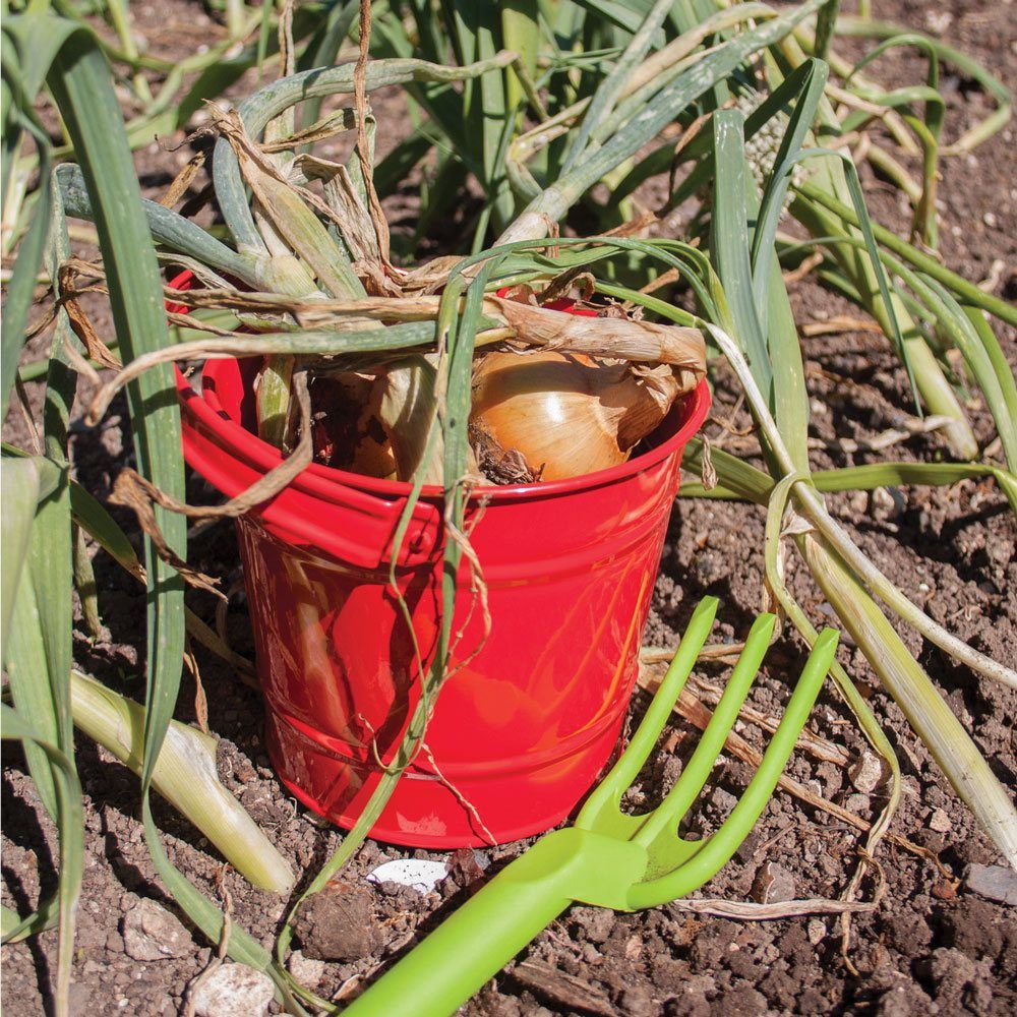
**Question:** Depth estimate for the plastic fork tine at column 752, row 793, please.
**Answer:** About 59.6 centimetres.

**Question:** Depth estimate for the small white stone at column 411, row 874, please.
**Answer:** About 61.5 centimetres.

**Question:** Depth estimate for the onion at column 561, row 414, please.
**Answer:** About 55.4 centimetres.

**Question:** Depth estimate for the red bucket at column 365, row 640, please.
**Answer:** About 55.3 centimetres.

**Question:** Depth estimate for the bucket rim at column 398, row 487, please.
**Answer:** About 50.8 centimetres.

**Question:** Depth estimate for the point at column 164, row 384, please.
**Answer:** About 50.3 centimetres.

